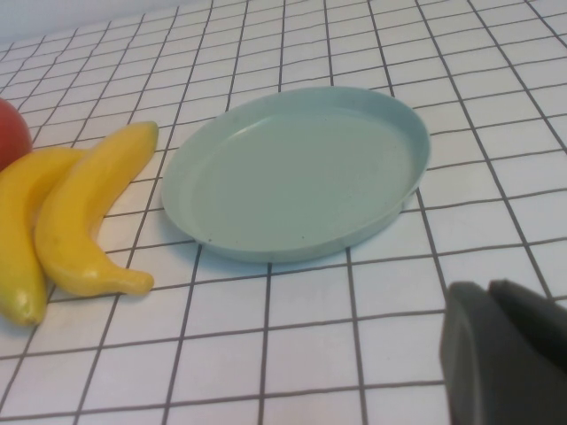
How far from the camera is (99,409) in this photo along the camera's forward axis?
0.29 meters

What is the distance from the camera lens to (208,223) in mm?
385

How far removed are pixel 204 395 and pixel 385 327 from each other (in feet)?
0.34

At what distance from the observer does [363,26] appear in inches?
23.43

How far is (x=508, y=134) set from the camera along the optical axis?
0.40 metres

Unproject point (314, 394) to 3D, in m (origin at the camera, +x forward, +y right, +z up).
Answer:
(0.271, 0.017, -0.086)

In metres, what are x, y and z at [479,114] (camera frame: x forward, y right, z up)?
(0.422, 0.154, 0.085)

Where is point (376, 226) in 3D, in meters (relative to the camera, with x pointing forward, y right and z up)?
(0.337, 0.060, -0.001)

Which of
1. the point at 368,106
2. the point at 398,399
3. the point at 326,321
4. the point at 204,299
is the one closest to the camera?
the point at 398,399

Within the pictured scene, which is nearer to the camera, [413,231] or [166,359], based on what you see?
[166,359]

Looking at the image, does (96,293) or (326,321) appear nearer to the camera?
(326,321)

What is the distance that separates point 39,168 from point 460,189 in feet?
1.03

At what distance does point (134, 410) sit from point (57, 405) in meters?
0.05

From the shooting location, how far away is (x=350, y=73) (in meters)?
0.52

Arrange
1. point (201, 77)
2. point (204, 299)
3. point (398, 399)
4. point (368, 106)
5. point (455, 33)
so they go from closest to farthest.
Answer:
point (398, 399) < point (204, 299) < point (368, 106) < point (455, 33) < point (201, 77)

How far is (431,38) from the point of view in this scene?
1.762ft

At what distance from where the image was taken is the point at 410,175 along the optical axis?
14.72 inches

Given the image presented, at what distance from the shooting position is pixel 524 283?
0.29 m

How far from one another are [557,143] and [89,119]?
43.5 cm

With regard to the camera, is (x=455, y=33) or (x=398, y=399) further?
(x=455, y=33)

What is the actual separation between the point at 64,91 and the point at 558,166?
52.5 centimetres

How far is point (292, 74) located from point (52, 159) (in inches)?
9.61

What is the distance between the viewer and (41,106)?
2.001 feet
